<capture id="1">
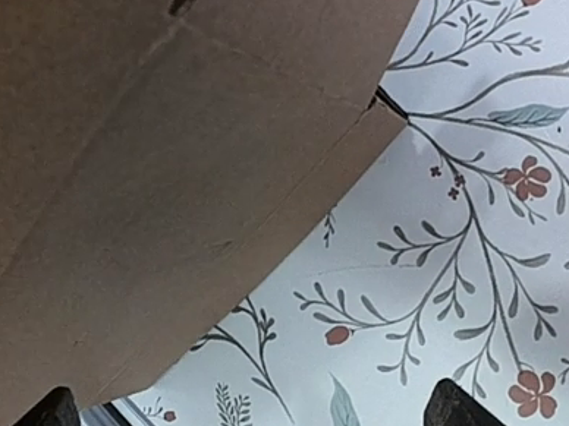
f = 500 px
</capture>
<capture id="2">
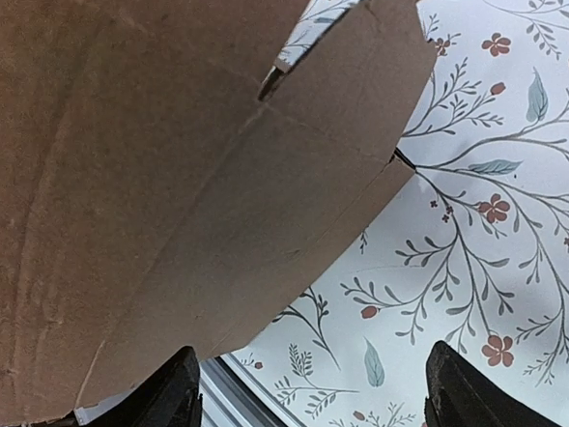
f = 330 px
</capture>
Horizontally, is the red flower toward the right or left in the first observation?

right

